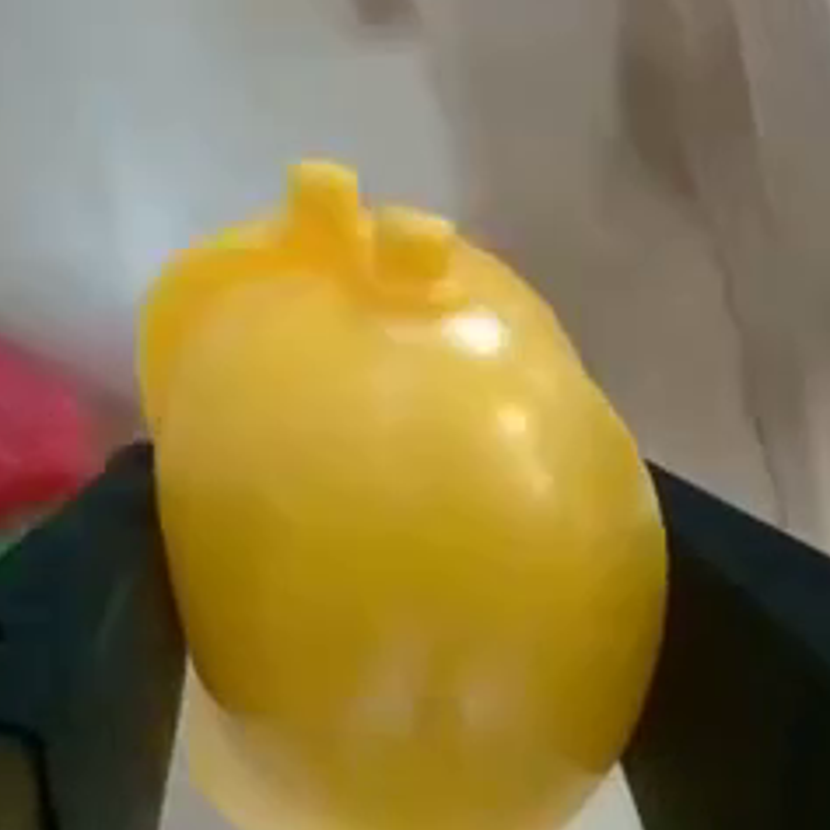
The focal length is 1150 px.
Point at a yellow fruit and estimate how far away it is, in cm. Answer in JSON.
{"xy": [415, 544], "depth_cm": 7.8}
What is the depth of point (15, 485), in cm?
14.7
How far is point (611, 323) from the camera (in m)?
0.163
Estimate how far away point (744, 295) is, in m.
0.161
